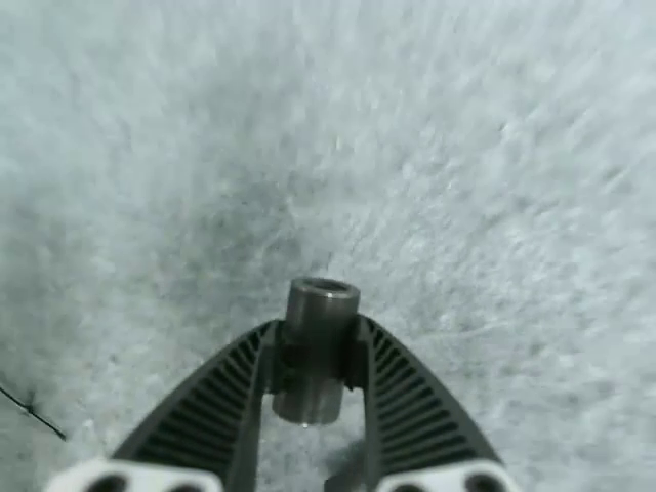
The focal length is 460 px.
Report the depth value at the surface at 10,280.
30.1 cm.
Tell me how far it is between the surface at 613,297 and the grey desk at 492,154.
8.4 cm.
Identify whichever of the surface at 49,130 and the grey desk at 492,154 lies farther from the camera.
The surface at 49,130.
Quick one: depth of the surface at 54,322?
28.4 cm.
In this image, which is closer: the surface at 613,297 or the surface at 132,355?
The surface at 613,297.
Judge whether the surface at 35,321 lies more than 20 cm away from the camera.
Yes.
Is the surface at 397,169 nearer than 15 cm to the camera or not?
No.
